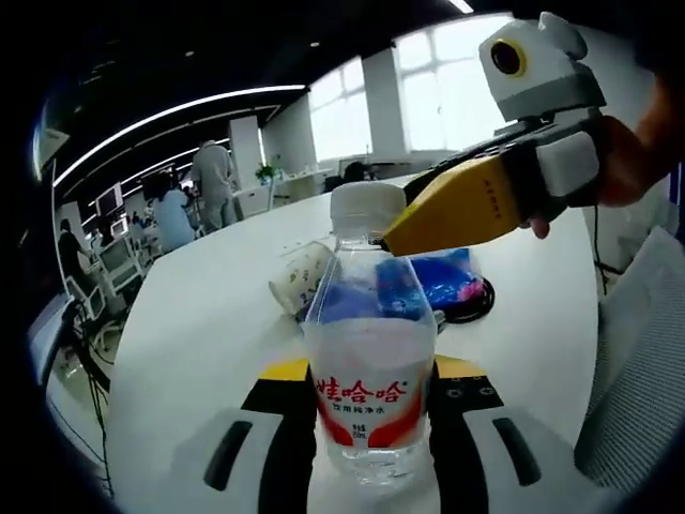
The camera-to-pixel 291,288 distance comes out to 0.25 m.
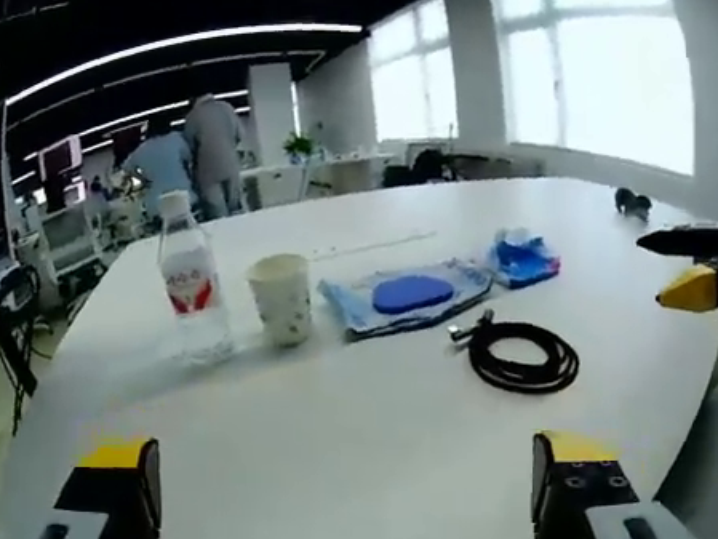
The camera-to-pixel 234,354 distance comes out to 0.34 m.
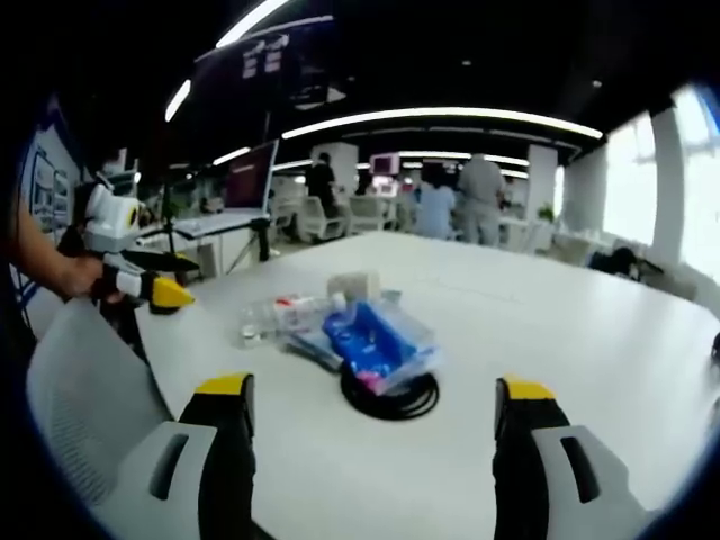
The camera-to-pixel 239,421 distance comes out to 0.06 m.
